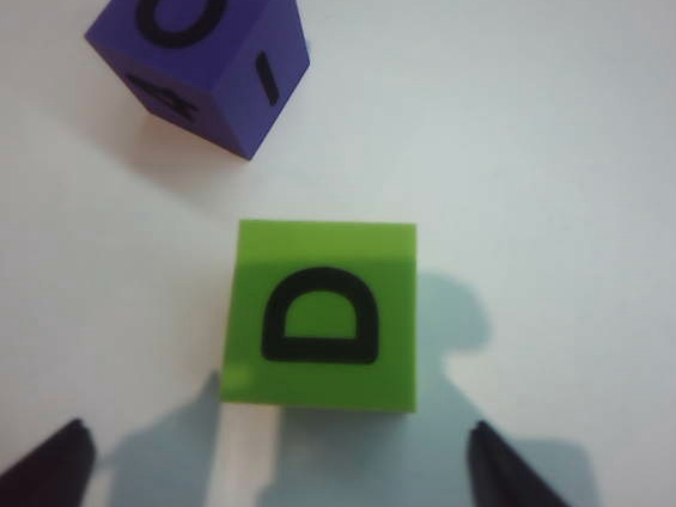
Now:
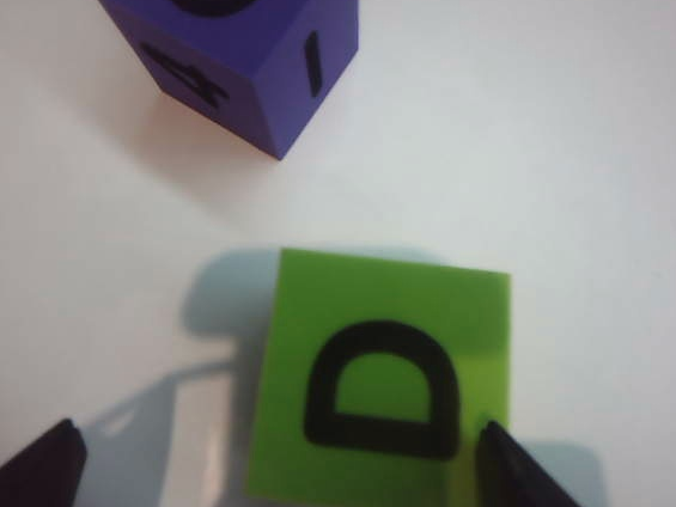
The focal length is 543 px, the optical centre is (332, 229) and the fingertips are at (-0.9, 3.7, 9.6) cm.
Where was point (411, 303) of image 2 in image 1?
[340, 252]
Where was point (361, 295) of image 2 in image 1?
[302, 250]
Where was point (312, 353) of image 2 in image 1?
[266, 296]
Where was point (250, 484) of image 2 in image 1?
[223, 395]
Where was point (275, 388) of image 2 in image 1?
[239, 325]
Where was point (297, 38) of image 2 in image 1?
[247, 58]
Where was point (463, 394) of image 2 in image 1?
[380, 314]
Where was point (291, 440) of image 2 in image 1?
[253, 361]
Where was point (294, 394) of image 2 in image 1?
[254, 326]
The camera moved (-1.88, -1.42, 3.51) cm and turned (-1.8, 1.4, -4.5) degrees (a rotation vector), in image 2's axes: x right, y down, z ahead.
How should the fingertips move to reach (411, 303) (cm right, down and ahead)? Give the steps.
Match in image 1: (340, 252)
Lens distortion: small
With the camera's turn undone = (340, 252) rotated by (1.8, -1.4, 4.5) degrees = (326, 235)
Disparity in x = 326 − 411 = -85 px
Pixels from centre = 326 − 332 = -6 px
Depth = (focal length × move right − pixels from centre × move ahead) ÷ disparity = (543 × (-1.88) − (-6) × 3.51) ÷ (-85) = (-1020.84 − (-21.06)) ÷ (-85) = -999.78 ÷ (-85) = 11.8 cm
Right of the camera = (x − centre x) × depth ÷ focal length = (411 − 332) × 11.8 ÷ 543 = 1.7 cm
Down from the camera = (y − centre y) × depth ÷ focal length = (303 − 229) × 11.8 ÷ 543 = 1.6 cm
From the fingertips = (right, down, depth) − fingertips = (1.7, 1.6, 11.8) − (-0.9, 3.7, 9.6) = (2.6, -2.1, 2.2) cm
Between the fingers? no
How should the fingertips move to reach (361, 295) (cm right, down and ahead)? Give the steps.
Match in image 1: (302, 250)
Lens distortion: small
With the camera's turn undone = (302, 250) rotated by (1.8, -1.4, 4.5) degrees = (288, 230)
Disparity in x = 288 − 361 = -73 px
Pixels from centre = 288 − 332 = -44 px
Depth = (focal length × move right − pixels from centre × move ahead) ÷ disparity = (543 × (-1.88) − (-44) × 3.51) ÷ (-73) = (-1020.84 − (-154.44)) ÷ (-73) = -866.4 ÷ (-73) = 11.9 cm
Right of the camera = (x − centre x) × depth ÷ focal length = (361 − 332) × 11.9 ÷ 543 = 0.6 cm
Down from the camera = (y − centre y) × depth ÷ focal length = (295 − 229) × 11.9 ÷ 543 = 1.4 cm
From the fingertips = (right, down, depth) − fingertips = (0.6, 1.4, 11.9) − (-0.9, 3.7, 9.6) = (1.5, -2.3, 2.3) cm
Between the fingers? no
